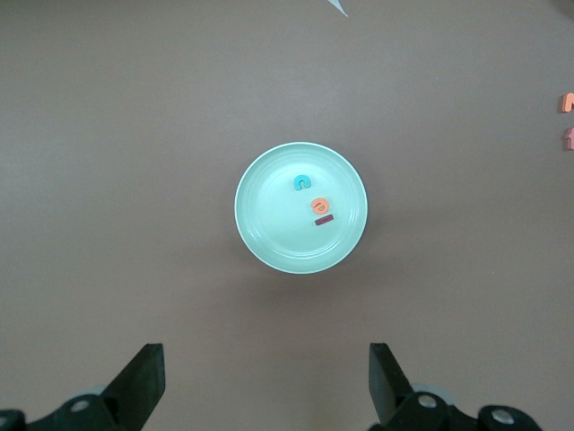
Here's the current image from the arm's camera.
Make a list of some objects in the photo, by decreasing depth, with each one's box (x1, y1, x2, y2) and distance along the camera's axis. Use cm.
1. turquoise plate: [235, 142, 368, 274]; 53.6 cm
2. orange letter: [311, 198, 329, 215]; 53.1 cm

